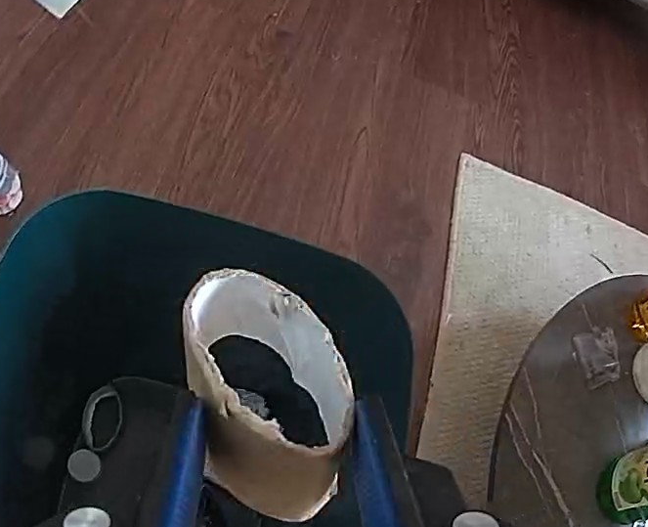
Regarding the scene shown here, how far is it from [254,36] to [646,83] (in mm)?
771

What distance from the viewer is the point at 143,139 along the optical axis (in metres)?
0.665

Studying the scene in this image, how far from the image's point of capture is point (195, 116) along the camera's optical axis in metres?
0.697

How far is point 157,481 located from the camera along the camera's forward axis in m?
0.090

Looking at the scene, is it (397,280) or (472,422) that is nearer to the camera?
(472,422)

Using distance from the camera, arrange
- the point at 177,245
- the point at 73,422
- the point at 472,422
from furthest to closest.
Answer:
the point at 472,422, the point at 73,422, the point at 177,245

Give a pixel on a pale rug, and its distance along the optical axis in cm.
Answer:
[527, 246], 73.4 cm

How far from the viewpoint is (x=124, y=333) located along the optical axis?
17.84 inches

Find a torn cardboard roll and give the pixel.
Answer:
[268,393]

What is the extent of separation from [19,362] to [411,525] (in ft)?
1.019

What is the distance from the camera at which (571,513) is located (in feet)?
1.469

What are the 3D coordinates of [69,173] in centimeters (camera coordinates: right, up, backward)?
(-28.1, 10.0, -61.9)

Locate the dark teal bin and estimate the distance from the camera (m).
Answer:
(9, 354), 0.306 m

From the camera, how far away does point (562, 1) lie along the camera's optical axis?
1.068 metres

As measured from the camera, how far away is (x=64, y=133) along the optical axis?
0.641 meters

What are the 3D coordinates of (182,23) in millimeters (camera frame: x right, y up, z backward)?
(-191, 331, -766)

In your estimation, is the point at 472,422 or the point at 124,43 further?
the point at 124,43

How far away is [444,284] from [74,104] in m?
0.487

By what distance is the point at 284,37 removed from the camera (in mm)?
800

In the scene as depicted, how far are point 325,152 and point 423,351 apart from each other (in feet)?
0.876
